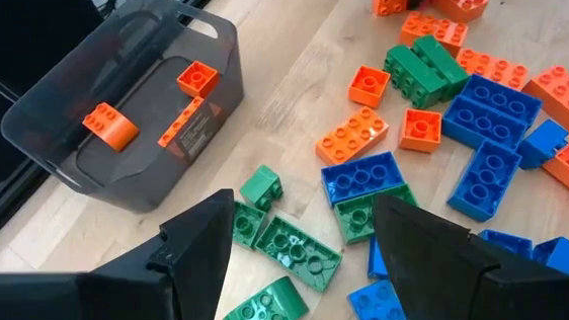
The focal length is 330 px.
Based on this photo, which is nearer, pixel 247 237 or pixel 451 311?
pixel 451 311

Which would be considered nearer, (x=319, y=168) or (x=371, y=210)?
(x=371, y=210)

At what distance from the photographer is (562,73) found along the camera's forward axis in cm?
31.5

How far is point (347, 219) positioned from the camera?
28.4 centimetres

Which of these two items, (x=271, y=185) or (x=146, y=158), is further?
(x=146, y=158)

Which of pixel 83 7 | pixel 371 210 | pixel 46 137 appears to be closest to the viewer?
pixel 371 210

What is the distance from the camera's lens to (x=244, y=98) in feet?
1.204

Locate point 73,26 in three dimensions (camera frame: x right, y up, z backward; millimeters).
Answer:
(-884, 557, -1326)

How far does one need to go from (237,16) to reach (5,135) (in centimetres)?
29.0

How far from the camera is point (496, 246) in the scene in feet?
0.227

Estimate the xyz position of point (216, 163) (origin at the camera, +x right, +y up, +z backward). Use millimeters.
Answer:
(-70, -4, -334)

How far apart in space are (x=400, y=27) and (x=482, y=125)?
159 mm

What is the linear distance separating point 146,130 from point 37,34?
48.11 inches

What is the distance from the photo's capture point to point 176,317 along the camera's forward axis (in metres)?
0.062

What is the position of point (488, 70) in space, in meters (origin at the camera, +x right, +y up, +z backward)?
(0.203, 0.089, -0.329)

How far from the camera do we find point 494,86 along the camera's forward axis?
314 mm

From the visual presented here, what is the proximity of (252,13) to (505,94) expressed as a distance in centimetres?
30.7

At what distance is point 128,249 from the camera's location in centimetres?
30.3

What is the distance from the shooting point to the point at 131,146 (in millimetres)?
349

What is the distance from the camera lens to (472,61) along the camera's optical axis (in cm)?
33.6

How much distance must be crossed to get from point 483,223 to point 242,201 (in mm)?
212

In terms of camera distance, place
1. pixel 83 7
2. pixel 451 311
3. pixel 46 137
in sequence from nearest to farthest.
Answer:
pixel 451 311, pixel 46 137, pixel 83 7

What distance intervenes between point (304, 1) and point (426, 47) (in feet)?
0.589
